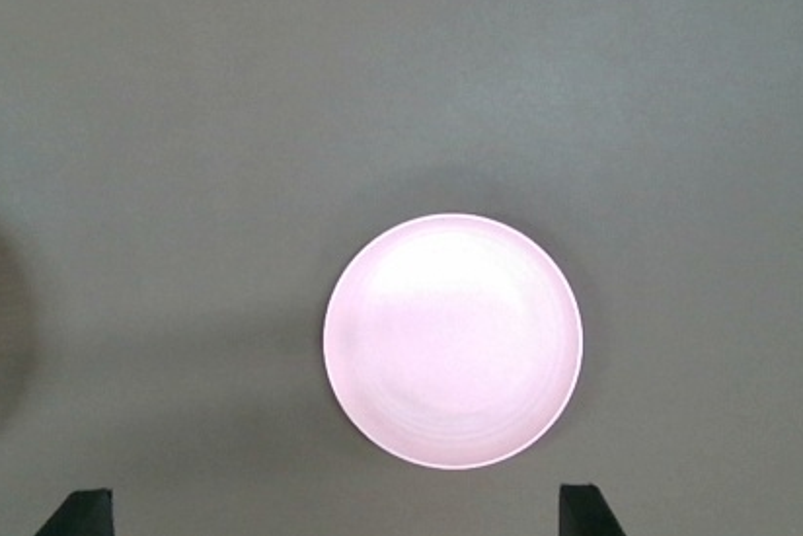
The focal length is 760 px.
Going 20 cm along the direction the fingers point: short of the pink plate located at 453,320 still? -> Yes
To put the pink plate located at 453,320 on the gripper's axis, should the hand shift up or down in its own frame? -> down
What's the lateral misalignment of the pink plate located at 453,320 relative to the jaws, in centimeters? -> 6.6 to the right
